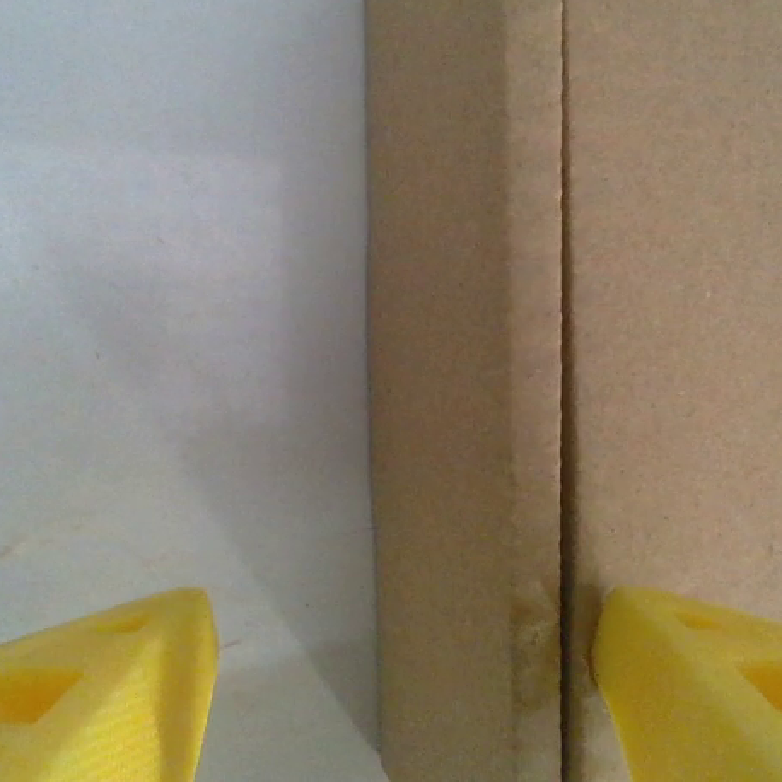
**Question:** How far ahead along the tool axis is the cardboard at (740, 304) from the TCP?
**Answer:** 0.023m.

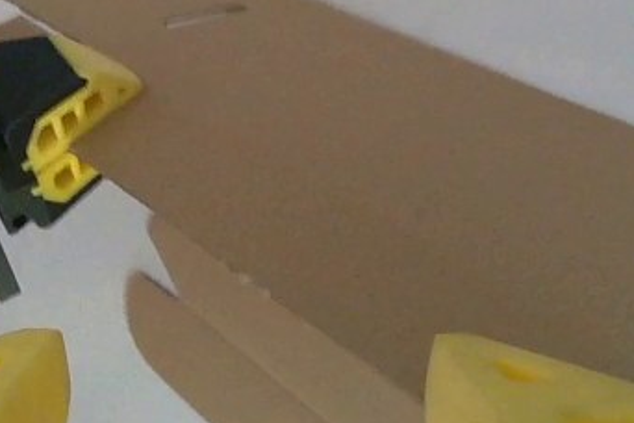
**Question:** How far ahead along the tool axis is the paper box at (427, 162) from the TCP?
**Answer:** 0.156m.

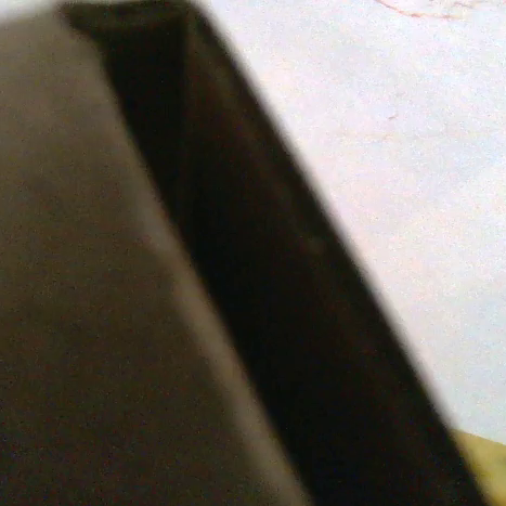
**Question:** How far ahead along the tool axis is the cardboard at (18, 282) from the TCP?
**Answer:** 0.075m.

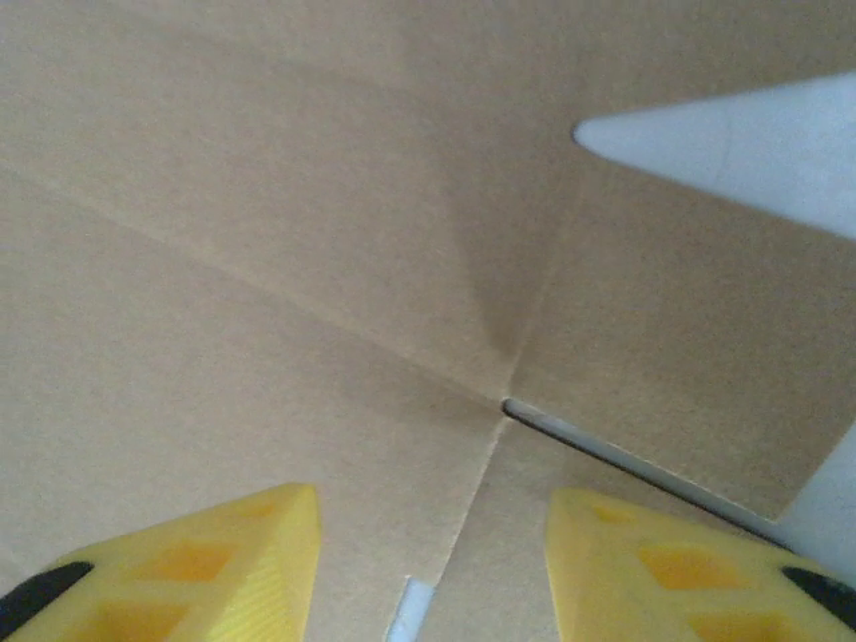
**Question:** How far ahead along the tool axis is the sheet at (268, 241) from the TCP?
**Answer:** 0.036m.

